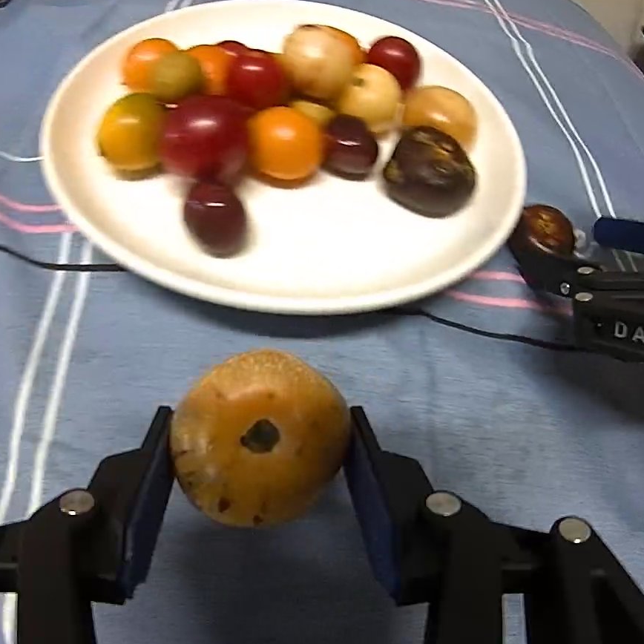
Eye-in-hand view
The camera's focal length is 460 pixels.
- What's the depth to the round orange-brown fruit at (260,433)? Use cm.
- It's 10.1 cm away.
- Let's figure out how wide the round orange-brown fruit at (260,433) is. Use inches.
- 1.6 in wide.
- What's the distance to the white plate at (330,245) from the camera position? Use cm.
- Roughly 20.3 cm from the viewpoint.
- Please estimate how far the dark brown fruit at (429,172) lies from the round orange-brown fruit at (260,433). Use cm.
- Around 15.4 cm, point to point.
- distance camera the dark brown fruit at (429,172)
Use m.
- It's roughly 0.197 m from the lens.
